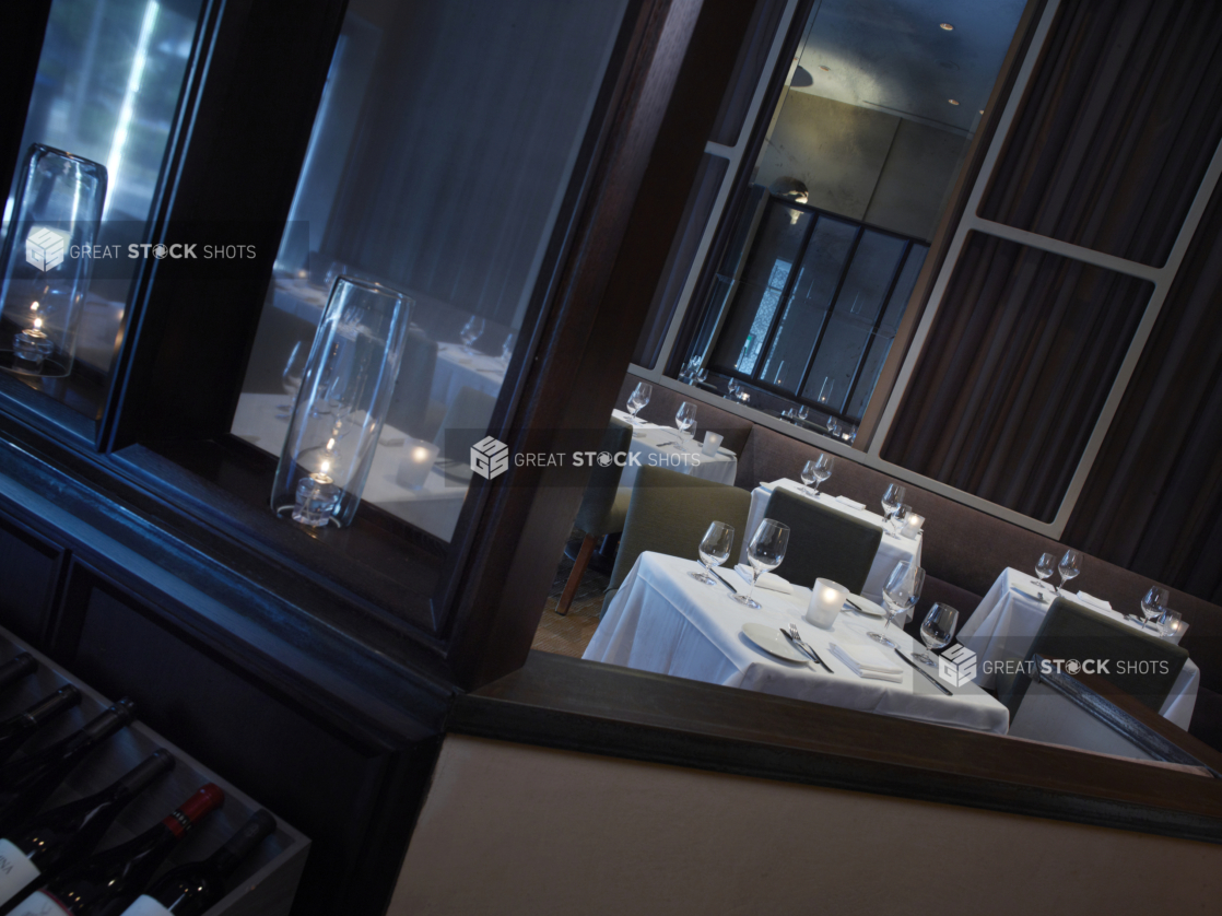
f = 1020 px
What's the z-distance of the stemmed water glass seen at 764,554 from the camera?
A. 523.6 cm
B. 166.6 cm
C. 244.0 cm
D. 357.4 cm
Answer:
C
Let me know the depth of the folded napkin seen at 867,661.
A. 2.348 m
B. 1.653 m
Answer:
A
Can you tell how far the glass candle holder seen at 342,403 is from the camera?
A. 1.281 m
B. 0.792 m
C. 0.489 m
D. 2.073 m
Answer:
A
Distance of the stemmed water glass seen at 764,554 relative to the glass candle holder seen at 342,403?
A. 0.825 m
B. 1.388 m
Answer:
B
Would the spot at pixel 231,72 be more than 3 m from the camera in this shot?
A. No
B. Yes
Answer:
A
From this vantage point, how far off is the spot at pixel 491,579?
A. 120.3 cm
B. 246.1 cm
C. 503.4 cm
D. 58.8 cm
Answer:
A
